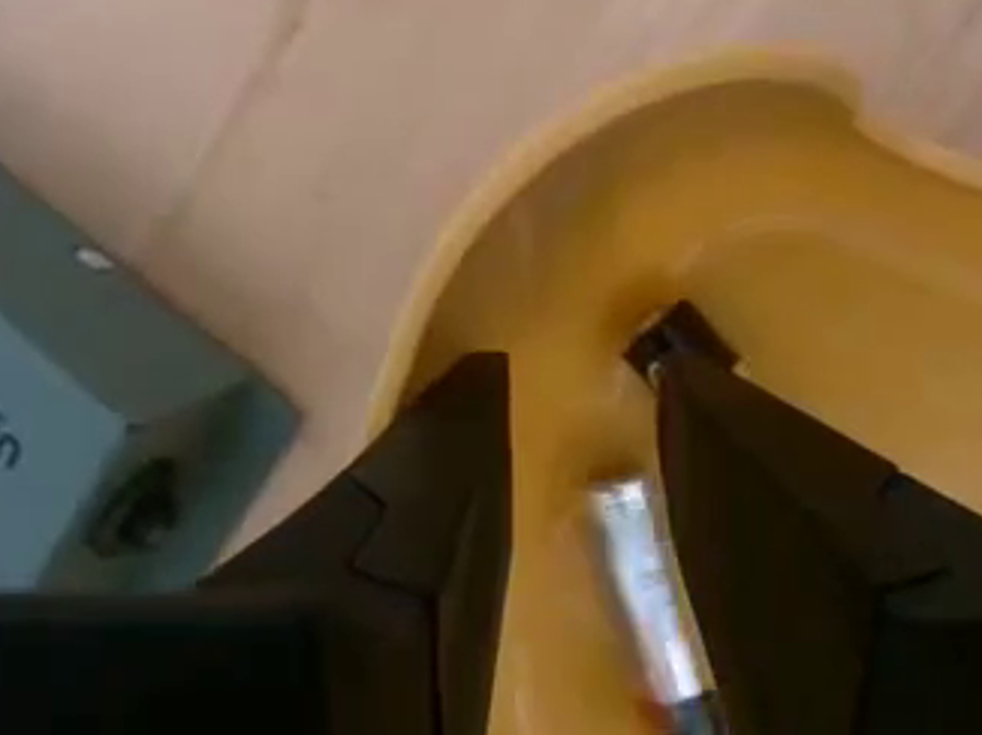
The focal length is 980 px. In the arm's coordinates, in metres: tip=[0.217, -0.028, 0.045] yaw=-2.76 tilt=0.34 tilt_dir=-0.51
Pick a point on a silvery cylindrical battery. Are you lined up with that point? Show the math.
Silvery cylindrical battery: at (622, 495)
Spot straight below the gripper: (622, 324)
Error right in the picture ≈ 0.001 m
Error up in the picture ≈ -0.027 m
Picture right, in the arm's axes = (cos(yaw), sin(yaw)) = (cos(-2.76), sin(-2.76)) = (-0.928, -0.372)
Picture up, in the arm's axes = (-sin(yaw), cos(yaw)) = (0.372, -0.928)
Move = error right × picture right + error up × picture up = 0.001 × (-0.928, -0.372) + (-0.027) × (0.372, -0.928) = (-0.011, 0.025) m
New position = tip + move = (0.217, -0.028) + (-0.011, 0.025) = (0.206, -0.003) m
Length of the move = √((-0.011)² + 0.025²) = 0.027 m
Lined up (within 0.02 m)? 0.027 ≥ 0.02, so no
